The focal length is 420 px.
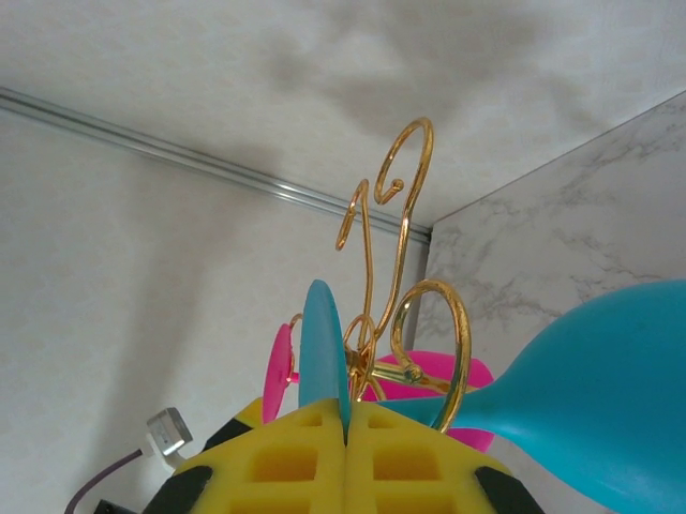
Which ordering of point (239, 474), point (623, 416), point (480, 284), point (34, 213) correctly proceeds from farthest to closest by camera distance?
point (34, 213) → point (480, 284) → point (623, 416) → point (239, 474)

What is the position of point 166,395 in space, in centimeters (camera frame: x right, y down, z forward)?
(-32.4, 24.9, 77.2)

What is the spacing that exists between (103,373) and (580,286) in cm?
77.0

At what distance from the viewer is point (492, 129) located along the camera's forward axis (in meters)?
0.568

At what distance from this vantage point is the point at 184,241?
0.836 m

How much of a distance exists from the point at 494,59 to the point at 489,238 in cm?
33.2

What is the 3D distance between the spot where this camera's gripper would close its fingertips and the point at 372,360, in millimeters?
130

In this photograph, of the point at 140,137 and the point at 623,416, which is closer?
the point at 623,416

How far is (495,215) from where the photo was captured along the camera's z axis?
0.717 meters

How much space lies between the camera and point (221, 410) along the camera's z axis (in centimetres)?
80.0

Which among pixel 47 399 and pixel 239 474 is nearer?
pixel 239 474

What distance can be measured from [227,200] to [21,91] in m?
0.398

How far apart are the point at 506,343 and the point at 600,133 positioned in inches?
11.97

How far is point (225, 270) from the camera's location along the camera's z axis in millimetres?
853

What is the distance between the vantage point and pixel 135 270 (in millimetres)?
795

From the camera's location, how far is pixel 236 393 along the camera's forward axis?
815mm

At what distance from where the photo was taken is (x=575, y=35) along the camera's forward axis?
1.323 ft

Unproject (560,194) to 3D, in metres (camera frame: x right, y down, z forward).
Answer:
(0.300, -0.092, 0.579)

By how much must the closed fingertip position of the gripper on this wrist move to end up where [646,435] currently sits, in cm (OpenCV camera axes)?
(7.5, 0.8, 1.1)

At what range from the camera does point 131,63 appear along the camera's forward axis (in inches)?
22.97

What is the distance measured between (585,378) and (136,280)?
819 mm

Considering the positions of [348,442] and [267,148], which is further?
[267,148]

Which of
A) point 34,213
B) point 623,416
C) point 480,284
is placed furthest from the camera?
point 34,213

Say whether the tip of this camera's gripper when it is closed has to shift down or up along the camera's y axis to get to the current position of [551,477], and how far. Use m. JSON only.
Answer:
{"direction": "down", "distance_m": 0.206}

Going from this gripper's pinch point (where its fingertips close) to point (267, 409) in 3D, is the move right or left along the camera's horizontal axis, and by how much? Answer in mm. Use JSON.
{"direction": "left", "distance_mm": 56}

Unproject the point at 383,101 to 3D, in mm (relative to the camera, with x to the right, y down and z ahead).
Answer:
(53, -211, 557)

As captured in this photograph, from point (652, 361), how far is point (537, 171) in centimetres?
59.7
